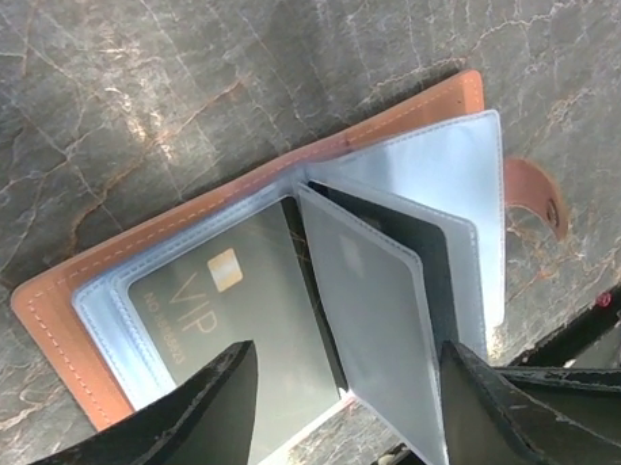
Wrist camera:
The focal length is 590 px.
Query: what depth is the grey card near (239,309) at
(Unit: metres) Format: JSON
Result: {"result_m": 0.173}
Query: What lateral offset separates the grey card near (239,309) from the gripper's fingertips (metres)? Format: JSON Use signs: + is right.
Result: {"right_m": -0.032}
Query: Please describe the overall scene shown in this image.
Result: An open brown card holder with stitched edges and clear plastic sleeves lies on a grey, marble-patterned surface. A dark grey card with gold markings sits in one sleeve, and a strap with a snap extends from the right side. Two black gripper fingers reach in from the bottom of the view.
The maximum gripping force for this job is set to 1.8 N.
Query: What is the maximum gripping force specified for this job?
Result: 1.8 N
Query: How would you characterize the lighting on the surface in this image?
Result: Bright, with a glossy reflection at the upper left
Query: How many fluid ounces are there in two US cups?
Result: 16 fluid ounces
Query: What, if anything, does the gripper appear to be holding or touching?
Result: The gripper appears to be touching a clear plastic sleeve with its right finger.
